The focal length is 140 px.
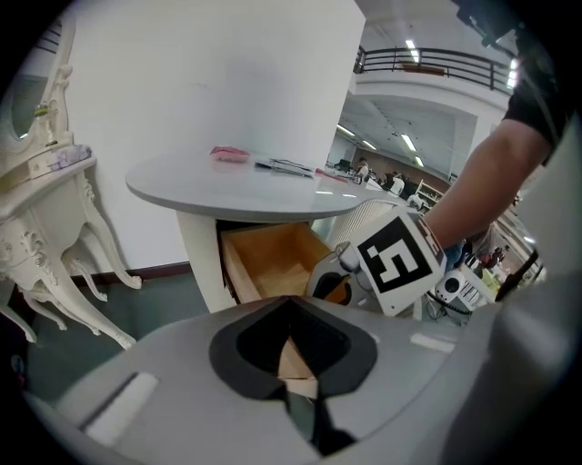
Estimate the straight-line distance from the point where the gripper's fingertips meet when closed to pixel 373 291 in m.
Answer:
0.094

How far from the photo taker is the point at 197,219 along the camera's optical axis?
0.235m

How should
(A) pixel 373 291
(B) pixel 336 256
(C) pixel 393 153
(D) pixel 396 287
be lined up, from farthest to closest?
(C) pixel 393 153
(B) pixel 336 256
(A) pixel 373 291
(D) pixel 396 287

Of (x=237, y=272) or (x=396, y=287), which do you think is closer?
(x=396, y=287)

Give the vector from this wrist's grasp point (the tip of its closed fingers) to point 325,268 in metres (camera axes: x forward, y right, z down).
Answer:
(0.081, 0.044, -0.002)

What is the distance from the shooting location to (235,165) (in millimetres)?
258

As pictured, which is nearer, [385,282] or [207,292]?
[385,282]

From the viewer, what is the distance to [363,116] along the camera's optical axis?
114.43 inches

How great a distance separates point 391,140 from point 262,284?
222.79 inches

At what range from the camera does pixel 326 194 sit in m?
0.220

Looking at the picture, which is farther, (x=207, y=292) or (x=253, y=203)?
(x=207, y=292)

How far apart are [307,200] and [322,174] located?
12.38 inches

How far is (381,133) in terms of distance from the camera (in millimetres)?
3366

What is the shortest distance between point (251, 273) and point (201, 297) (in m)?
0.670

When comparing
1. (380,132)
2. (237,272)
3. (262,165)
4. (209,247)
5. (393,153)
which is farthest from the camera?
(393,153)

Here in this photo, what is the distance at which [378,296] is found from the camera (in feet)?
0.342

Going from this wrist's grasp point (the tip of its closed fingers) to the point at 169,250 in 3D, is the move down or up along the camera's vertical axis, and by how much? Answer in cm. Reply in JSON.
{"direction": "down", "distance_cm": 5.0}

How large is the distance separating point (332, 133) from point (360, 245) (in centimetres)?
93.7

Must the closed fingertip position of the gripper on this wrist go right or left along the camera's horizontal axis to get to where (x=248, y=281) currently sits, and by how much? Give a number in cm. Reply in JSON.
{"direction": "left", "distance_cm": 7.1}

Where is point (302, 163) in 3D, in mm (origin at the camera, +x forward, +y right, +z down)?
(705, 74, -384)

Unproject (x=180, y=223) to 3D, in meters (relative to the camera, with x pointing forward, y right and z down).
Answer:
(0.280, -0.260, -0.021)

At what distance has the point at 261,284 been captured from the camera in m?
0.313

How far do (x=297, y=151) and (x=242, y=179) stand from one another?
0.680m

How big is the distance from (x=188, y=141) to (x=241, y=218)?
60.7 cm

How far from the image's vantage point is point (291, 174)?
294 millimetres

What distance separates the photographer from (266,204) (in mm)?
132

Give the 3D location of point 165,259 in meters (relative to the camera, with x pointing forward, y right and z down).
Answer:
(0.659, -0.749, 0.163)
